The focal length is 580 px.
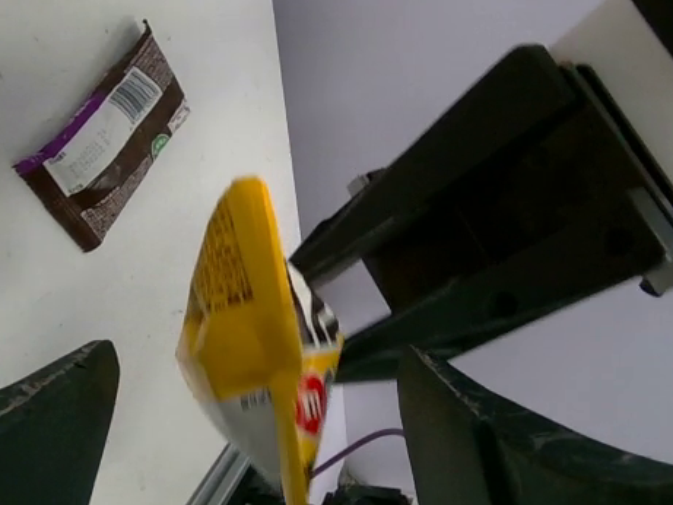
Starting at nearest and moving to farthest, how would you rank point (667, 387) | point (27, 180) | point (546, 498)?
point (546, 498) < point (27, 180) < point (667, 387)

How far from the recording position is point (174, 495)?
0.394 m

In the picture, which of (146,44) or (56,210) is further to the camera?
(146,44)

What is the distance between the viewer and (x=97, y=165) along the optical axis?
0.922 feet

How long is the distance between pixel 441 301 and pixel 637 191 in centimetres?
5.7

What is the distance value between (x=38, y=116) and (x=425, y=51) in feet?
1.275

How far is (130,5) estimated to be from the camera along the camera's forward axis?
1.084ft

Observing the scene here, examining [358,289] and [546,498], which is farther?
[358,289]

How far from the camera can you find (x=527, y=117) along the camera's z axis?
163 mm

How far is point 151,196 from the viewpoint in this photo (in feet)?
1.170

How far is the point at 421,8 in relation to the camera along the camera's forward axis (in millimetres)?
545

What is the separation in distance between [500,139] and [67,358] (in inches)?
4.99

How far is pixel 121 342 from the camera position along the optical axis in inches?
13.11

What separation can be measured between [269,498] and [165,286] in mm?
232

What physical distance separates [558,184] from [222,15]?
13.31 inches

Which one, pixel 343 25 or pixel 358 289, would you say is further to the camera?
pixel 358 289

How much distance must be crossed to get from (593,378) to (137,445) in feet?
1.675

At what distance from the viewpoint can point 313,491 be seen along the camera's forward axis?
0.687 metres

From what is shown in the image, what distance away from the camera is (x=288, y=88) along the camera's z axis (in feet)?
1.974

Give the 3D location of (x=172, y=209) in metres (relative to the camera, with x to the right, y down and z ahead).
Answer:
(-0.110, -0.029, 0.379)

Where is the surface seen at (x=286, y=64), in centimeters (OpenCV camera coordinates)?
(-5.2, -19.0, 59.2)

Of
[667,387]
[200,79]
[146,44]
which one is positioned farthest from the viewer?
[667,387]

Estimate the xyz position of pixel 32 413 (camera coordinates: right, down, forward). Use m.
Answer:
(-0.053, 0.028, 0.093)
